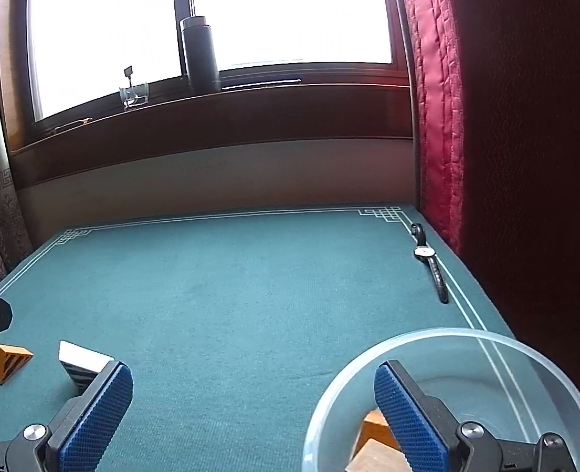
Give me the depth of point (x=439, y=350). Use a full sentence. Point (x=439, y=350) lies at roughly 245 mm from the camera.
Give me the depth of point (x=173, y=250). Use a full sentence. Point (x=173, y=250) lies at roughly 491 mm from the camera.
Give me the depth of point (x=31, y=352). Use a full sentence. Point (x=31, y=352) lies at roughly 274 mm from the camera.
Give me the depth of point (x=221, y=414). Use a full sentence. Point (x=221, y=414) lies at roughly 222 mm from the camera.
